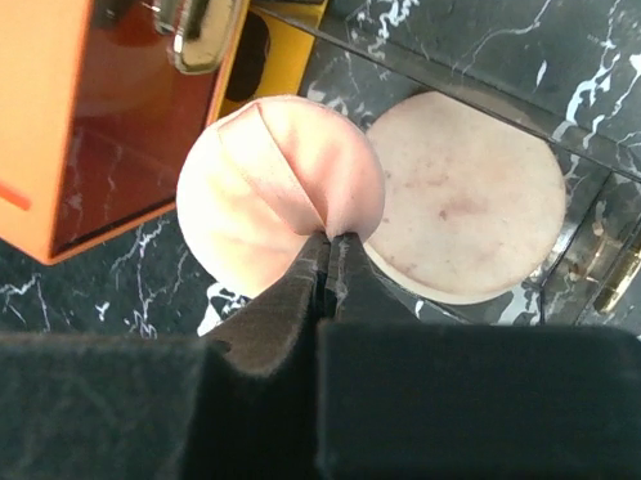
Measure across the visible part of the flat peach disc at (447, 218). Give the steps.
Real size: about 8.0 cm
Edges: (413, 293), (493, 119)
Size in the image = sqrt((493 - 413)^2 + (293 - 119)^2) = 192 px
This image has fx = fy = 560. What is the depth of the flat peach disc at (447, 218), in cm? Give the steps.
Depth = focal length * real size / size in the image = 560 * 8.0 / 192 = 23.3 cm
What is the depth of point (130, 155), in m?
0.176
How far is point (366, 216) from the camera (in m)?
0.156
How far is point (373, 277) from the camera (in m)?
0.109
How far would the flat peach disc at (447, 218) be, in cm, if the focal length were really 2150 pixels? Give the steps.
Depth = focal length * real size / size in the image = 2150 * 8.0 / 192 = 89.6 cm
